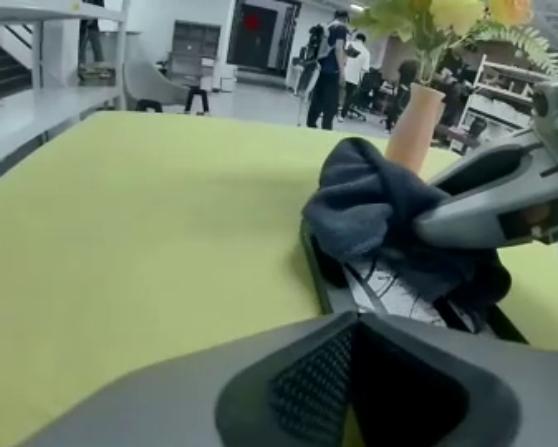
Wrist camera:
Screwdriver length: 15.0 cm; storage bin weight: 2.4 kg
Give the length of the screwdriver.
The screwdriver is 15.0 cm long.

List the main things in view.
Table, cloth, tray, vase of flowers, robot grippers, people, shelves, chairs

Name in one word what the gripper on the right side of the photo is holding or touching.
Cloth

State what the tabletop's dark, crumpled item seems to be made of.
It seems to be made of soft, fluffy fabric.

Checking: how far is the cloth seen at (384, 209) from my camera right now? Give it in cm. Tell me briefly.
14.6 centimetres from the camera.

